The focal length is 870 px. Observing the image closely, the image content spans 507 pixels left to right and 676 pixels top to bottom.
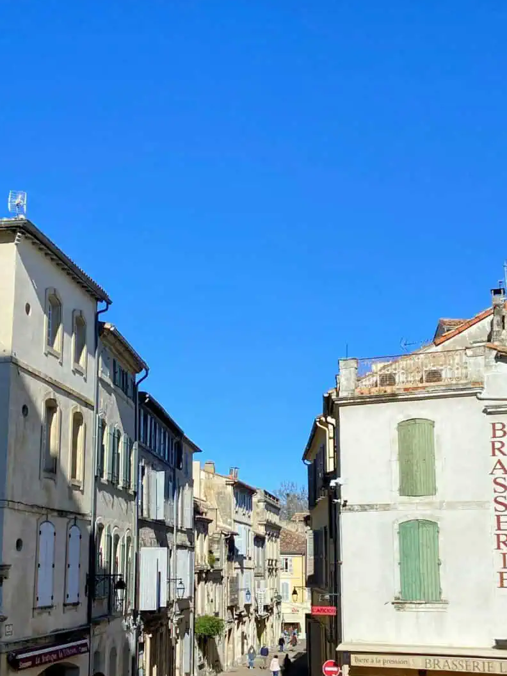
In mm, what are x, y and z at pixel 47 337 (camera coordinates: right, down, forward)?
(-5432, -18, 22989)

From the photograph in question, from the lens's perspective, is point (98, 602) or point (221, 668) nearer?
point (98, 602)

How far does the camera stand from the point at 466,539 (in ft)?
68.8

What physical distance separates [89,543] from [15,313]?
8054 millimetres

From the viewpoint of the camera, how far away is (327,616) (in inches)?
1054

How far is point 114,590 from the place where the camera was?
27.6 metres

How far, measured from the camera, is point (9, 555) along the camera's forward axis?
19.7 m

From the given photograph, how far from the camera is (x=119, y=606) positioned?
2842 centimetres

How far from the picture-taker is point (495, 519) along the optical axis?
20.9 metres

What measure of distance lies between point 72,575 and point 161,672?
13.7 m

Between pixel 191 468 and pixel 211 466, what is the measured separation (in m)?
15.3

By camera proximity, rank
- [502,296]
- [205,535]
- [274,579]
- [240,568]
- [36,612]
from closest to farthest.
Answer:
1. [36,612]
2. [502,296]
3. [205,535]
4. [240,568]
5. [274,579]

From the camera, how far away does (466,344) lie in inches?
988

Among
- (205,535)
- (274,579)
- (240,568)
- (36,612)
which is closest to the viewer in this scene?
(36,612)

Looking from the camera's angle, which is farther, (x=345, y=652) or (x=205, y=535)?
(x=205, y=535)

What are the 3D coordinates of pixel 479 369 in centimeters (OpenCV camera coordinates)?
(561, 80, 2182)

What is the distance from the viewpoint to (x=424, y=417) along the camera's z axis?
72.5 ft

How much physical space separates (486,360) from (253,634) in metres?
47.5

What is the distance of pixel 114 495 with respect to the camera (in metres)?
28.5

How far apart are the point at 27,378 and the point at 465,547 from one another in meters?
11.4

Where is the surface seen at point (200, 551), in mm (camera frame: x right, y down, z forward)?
(-2864, 11584, 46625)

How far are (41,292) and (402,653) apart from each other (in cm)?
1274

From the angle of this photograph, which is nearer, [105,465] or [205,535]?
[105,465]
